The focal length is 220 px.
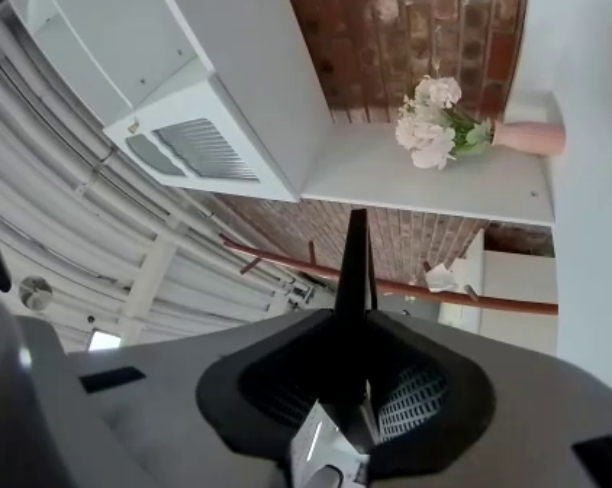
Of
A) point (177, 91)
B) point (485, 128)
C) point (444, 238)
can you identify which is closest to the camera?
point (485, 128)

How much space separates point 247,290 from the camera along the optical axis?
2.910 meters

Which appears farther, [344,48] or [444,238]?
[444,238]

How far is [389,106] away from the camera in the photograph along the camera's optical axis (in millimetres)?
480

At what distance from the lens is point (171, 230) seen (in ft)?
4.934

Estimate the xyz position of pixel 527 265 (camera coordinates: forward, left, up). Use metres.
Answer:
(0.627, -0.877, -0.133)

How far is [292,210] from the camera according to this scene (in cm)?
141.2

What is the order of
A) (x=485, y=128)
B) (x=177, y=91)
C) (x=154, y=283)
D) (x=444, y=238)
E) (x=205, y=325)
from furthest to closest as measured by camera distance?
1. (x=205, y=325)
2. (x=154, y=283)
3. (x=444, y=238)
4. (x=177, y=91)
5. (x=485, y=128)

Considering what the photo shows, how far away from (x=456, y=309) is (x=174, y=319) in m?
2.344

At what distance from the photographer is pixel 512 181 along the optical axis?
285 mm

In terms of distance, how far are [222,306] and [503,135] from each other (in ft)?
9.323

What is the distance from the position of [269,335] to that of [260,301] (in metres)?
3.271

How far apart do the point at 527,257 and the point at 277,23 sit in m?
1.139

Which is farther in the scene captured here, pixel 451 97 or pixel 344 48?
pixel 344 48

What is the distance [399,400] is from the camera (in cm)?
7.9

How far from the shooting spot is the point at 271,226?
1.917m

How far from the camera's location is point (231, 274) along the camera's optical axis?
2.624 metres

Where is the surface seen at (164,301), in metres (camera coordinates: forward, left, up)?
(1.955, 1.315, -0.565)

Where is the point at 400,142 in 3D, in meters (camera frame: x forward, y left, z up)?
(0.325, -0.160, 0.173)

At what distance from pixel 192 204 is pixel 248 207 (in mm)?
448

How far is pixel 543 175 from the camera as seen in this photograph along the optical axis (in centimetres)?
25.5

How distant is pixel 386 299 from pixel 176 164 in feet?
7.566

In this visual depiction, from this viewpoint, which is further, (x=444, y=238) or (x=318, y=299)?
(x=318, y=299)
